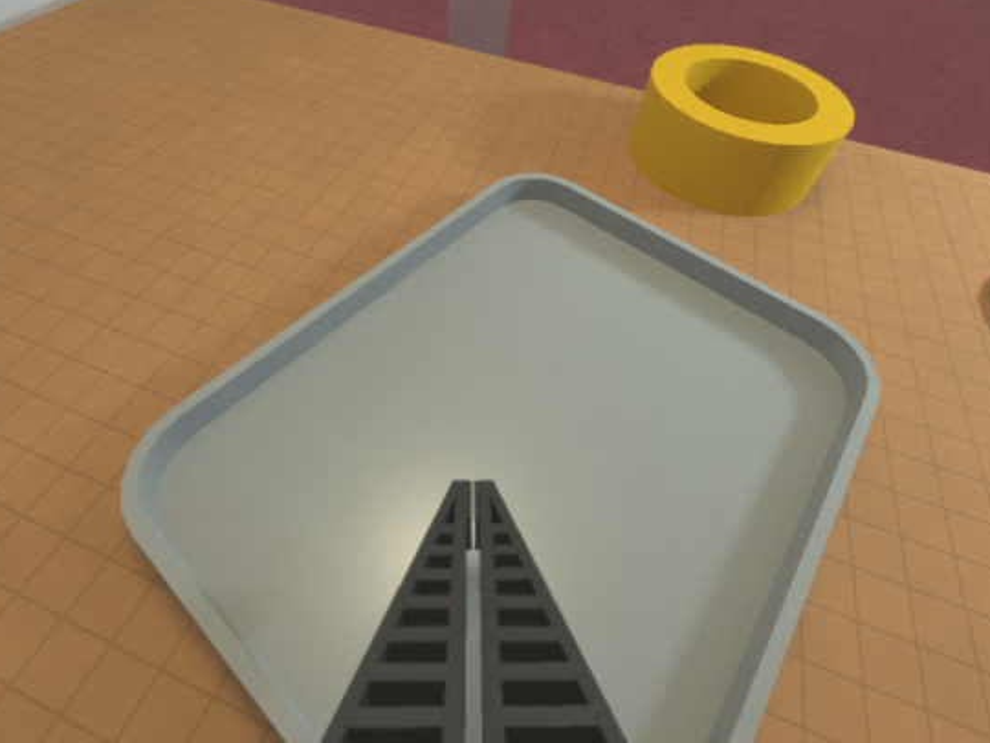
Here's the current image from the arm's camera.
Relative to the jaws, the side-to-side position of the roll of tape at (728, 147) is 13.6cm right.
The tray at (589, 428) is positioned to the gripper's right.
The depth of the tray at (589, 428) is 20.9cm.
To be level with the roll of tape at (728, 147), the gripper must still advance 15.7cm.
